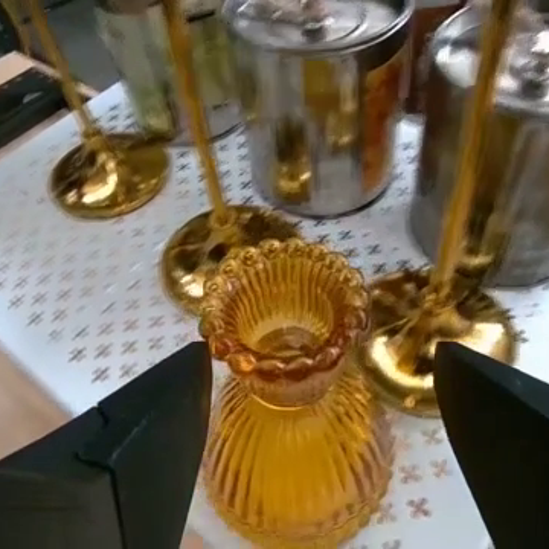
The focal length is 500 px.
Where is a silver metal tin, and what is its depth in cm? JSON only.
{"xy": [322, 60], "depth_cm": 18.3}
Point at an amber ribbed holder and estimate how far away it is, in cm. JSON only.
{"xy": [298, 450], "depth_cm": 13.9}
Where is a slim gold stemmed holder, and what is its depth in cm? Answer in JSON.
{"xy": [433, 307], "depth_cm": 18.2}
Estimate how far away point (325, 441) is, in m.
0.14
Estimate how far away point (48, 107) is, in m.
0.58
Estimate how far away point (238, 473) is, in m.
0.14
